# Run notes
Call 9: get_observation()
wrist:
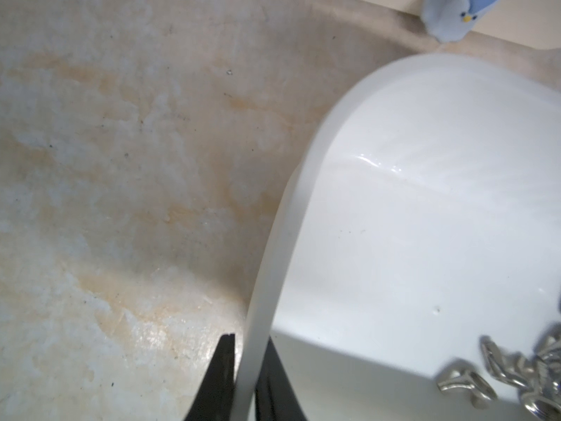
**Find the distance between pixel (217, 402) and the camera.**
It's 6.0 cm away.

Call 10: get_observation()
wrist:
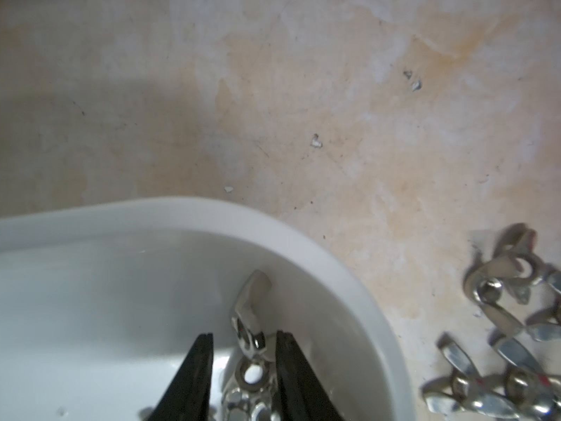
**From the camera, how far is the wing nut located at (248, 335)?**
It's roughly 10.3 cm from the lens.

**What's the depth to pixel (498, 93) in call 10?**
12.8 cm or so.

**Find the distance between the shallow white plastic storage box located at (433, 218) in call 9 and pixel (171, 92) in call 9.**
Approximately 17.0 cm.

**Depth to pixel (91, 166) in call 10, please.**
Around 9.5 cm.

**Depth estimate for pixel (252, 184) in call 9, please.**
Around 14.0 cm.

